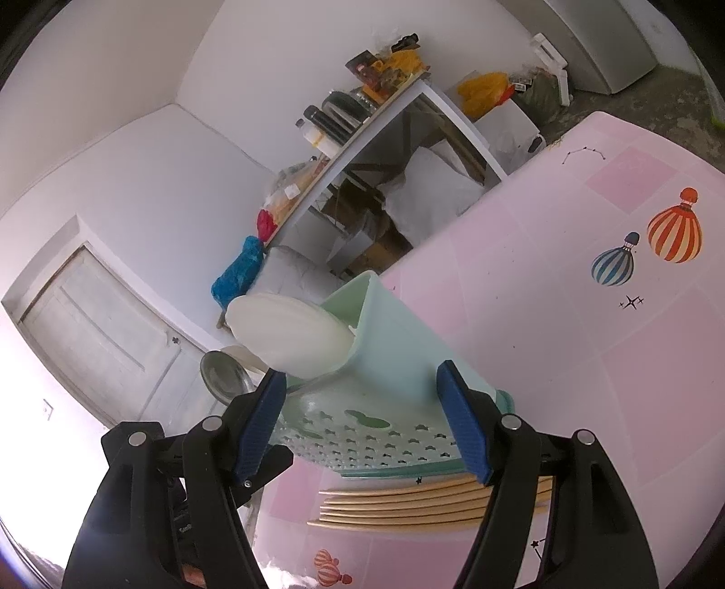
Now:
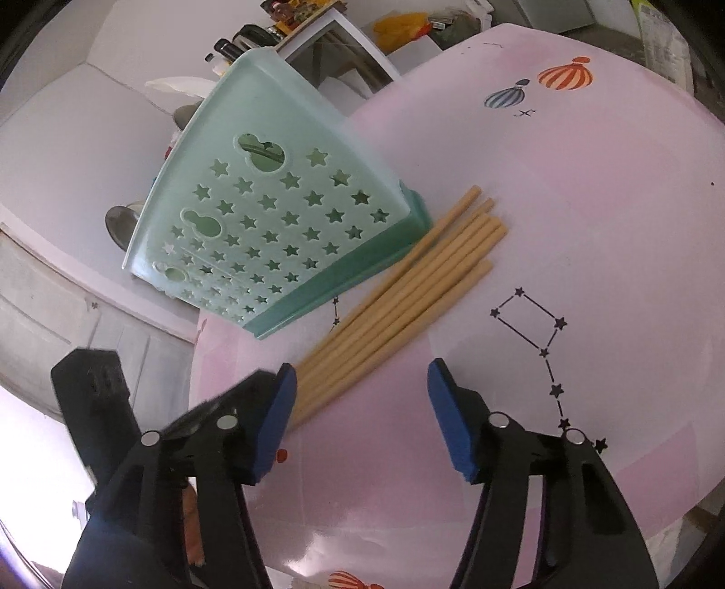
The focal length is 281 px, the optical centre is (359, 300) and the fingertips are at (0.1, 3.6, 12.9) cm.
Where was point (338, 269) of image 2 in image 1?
[425, 467]
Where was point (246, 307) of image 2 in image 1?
[338, 465]
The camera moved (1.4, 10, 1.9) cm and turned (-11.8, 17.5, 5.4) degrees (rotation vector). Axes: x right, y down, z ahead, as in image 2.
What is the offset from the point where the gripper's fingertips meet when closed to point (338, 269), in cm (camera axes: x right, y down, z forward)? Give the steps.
In image 1: (425, 467)
Lens distortion: too large to triangulate
Estimated depth ≈ 18.4 cm
Right of the camera = (x − centre x) × depth ÷ focal length = (338 − 359) × 18.4 ÷ 281 = -1.4 cm
Down from the camera = (y − centre y) × depth ÷ focal length = (269 − 300) × 18.4 ÷ 281 = -2.0 cm
Offset = (right, down, depth) − fingertips = (-1.4, -2.0, 18.4) − (0.1, 3.6, 12.9) = (-1.5, -5.6, 5.5) cm
Between the fingers? no
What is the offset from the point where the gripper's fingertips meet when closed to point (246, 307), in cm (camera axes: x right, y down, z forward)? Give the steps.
In image 1: (338, 465)
Lens distortion: too large to triangulate
Estimated depth ≈ 21.4 cm
Right of the camera ≈ -9.1 cm
Down from the camera ≈ 0.6 cm
Offset = (right, down, depth) − fingertips = (-9.1, 0.6, 21.4) − (0.1, 3.6, 12.9) = (-9.2, -3.0, 8.5) cm
Between the fingers? no
